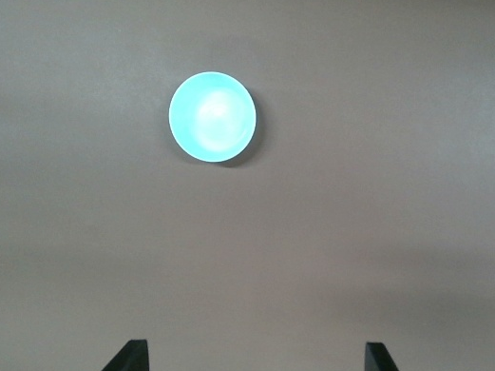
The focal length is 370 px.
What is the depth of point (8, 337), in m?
0.61
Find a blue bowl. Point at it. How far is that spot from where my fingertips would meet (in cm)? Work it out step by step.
Where the fingertips would meet: at (260, 350), depth ≈ 16.4 cm
Blue bowl: at (212, 118), depth ≈ 53.8 cm
Ahead = object depth − fingertip depth = 53.8 − 16.4 = 37.4 cm
Right of the fingertips ≈ -9.5 cm
Down from the fingertips ≈ -20.3 cm
Straight-line distance = √(ahead² + right² + down²) = √(37.4² + (-9.5)² + (-20.3)²) = 43.6 cm
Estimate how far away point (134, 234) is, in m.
0.57
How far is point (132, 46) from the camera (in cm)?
52.8
